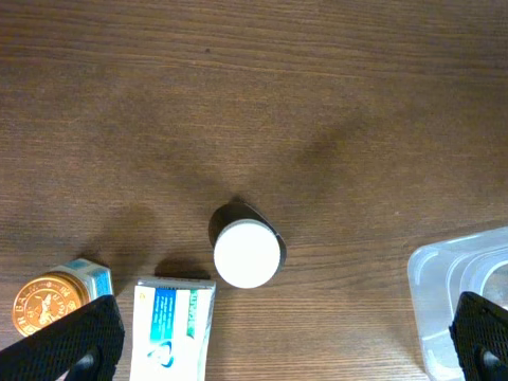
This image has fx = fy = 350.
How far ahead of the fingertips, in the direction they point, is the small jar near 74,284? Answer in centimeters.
approx. 8.7 cm
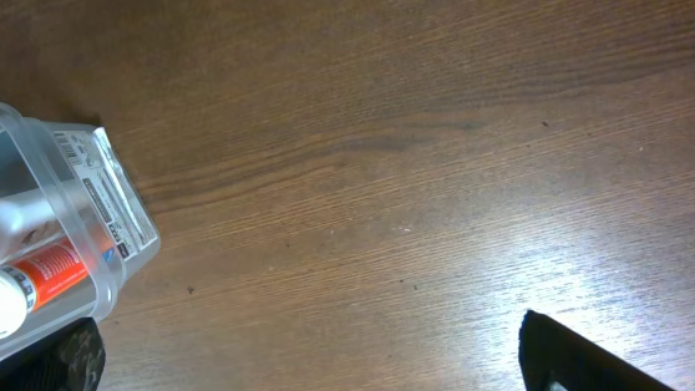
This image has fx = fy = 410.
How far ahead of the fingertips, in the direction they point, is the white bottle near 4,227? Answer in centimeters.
approx. 11.9 cm
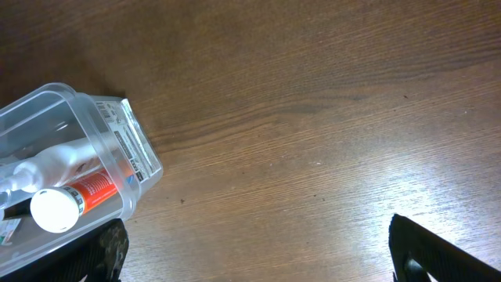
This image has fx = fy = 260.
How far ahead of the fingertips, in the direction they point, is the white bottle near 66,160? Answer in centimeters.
approx. 11.9 cm
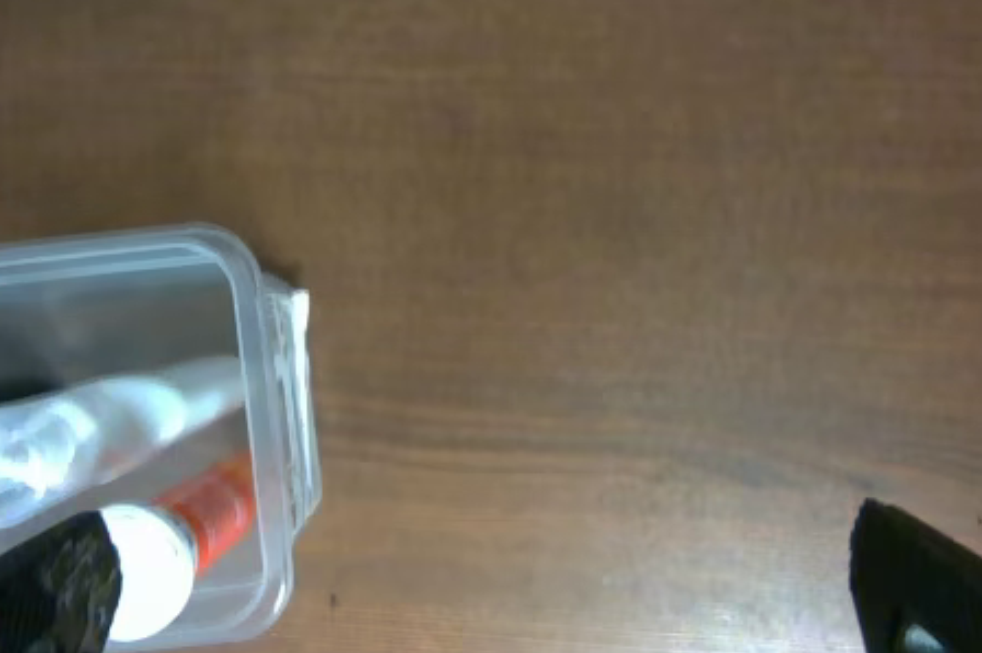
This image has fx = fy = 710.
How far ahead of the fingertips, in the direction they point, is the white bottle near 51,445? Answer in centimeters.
approx. 9.4 cm
